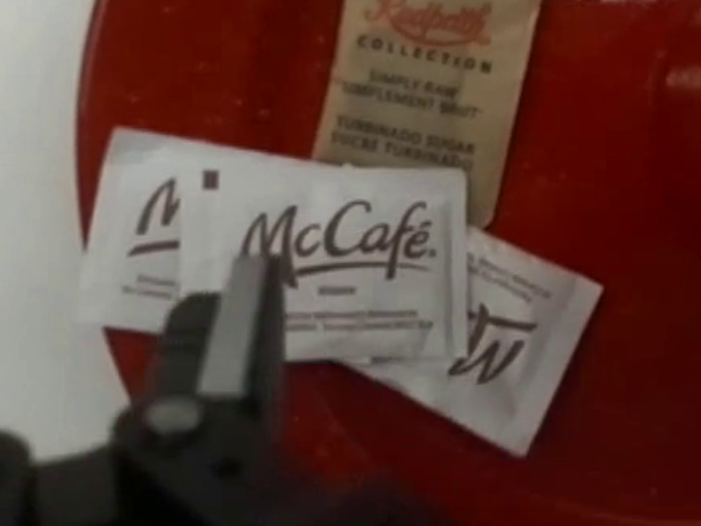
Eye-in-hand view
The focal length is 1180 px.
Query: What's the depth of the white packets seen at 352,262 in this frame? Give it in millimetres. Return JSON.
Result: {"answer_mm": 258}
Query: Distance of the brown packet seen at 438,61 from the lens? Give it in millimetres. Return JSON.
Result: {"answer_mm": 258}
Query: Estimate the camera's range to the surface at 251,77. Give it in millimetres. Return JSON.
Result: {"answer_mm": 258}
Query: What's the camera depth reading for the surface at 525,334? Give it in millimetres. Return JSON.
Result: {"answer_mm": 267}
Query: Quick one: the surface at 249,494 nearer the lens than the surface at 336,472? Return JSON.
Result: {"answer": true}
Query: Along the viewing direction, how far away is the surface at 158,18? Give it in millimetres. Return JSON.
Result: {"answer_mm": 248}
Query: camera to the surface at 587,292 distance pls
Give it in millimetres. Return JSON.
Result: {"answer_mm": 266}
